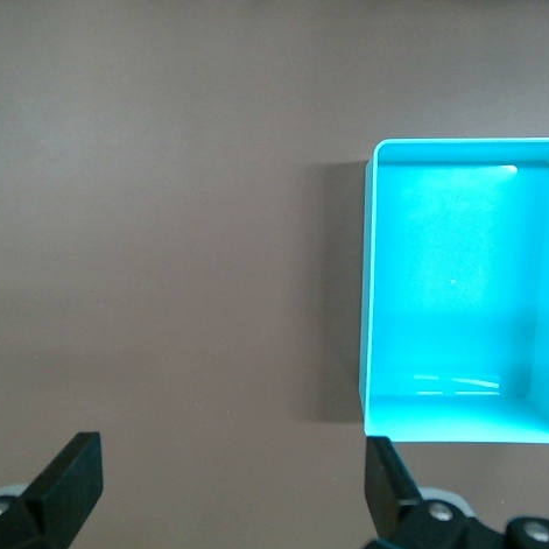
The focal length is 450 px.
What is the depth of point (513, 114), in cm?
52.8
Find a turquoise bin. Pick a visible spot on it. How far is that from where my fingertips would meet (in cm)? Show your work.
Where the fingertips would meet: pixel (237, 445), depth ≈ 16.4 cm
Turquoise bin: pixel (488, 238), depth ≈ 55.1 cm
Forward = object depth − fingertip depth = 55.1 − 16.4 = 38.7 cm
Right of the fingertips ≈ 28.3 cm
Down from the fingertips ≈ -11.3 cm
Straight-line distance = √(forward² + right² + down²) = √(38.7² + 28.3² + (-11.3)²) = 49.3 cm
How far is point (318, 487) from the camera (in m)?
0.612
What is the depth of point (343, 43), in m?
0.523
